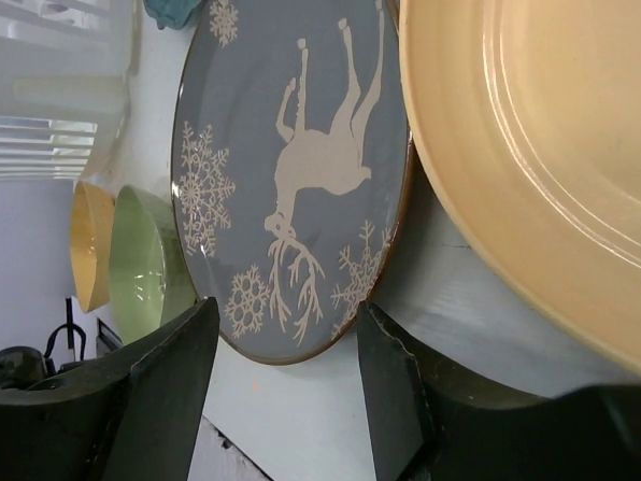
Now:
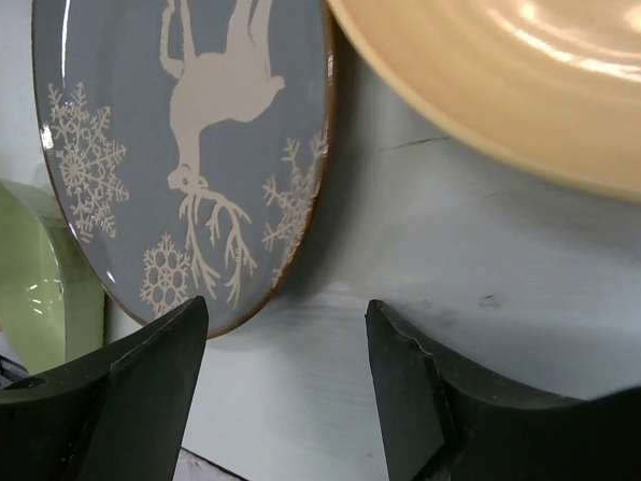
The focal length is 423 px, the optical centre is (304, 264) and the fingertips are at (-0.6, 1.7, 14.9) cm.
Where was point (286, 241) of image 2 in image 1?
[349, 305]
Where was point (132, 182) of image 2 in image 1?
[235, 215]
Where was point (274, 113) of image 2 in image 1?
[358, 196]
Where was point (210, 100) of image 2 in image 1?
[309, 168]
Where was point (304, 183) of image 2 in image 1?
[372, 263]
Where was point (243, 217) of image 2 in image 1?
[319, 271]
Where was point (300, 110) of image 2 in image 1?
[379, 202]
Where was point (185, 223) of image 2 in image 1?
[272, 261]
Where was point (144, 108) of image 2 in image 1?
[256, 158]
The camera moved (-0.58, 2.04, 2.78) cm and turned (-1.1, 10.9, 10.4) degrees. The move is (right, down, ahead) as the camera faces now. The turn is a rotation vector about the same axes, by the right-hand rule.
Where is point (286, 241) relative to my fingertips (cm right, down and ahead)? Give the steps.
In image 1: (349, 305)
Lens distortion: small
Without the rotation = (349, 305) rotated by (1.1, -10.9, -10.4) degrees = (275, 295)
Parallax in y = 295 - 241 = 54 px
Pixels from centre = 295 - 264 = 31 px
Depth = (focal length * move down - pixels from centre * move ahead) / parallax = (423 * 2.04 - 31 * 2.78) / 54 = (862.92 - 86.18) / 54 = 776.74 / 54 = 14.4 cm
Right of the camera = (x - centre x) * depth / focal length = (286 - 304) * 14.4 / 423 = -0.6 cm
Down from the camera = (y - centre y) * depth / focal length = (241 - 264) * 14.4 / 423 = -0.8 cm
From the fingertips = (right, down, depth) - fingertips = (-0.6, -0.8, 14.4) - (-0.6, 1.7, 14.9) = (0.0, -2.5, -0.5) cm
If I closed now, would that point be between the fingertips? no
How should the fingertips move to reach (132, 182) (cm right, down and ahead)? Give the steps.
In image 1: (235, 215)
Lens distortion: small
Without the rotation = (235, 215) rotated by (1.1, -10.9, -10.4) degrees = (140, 226)
Parallax in y = 226 - 182 = 44 px
Pixels from centre = 226 - 264 = -38 px
Depth = (focal length * move down - pixels from centre * move ahead) / parallax = (423 * 2.04 - (-38) * 2.78) / 44 = (862.92 - (-105.64)) / 44 = 968.56 / 44 = 22.0 cm
Right of the camera = (x - centre x) * depth / focal length = (132 - 304) * 22.0 / 423 = -8.9 cm
Down from the camera = (y - centre y) * depth / focal length = (182 - 264) * 22.0 / 423 = -4.3 cm
From the fingertips = (right, down, depth) - fingertips = (-8.9, -4.3, 22.0) - (-0.6, 1.7, 14.9) = (-8.3, -6.0, 7.1) cm
If I closed now, would that point be between the fingertips? no
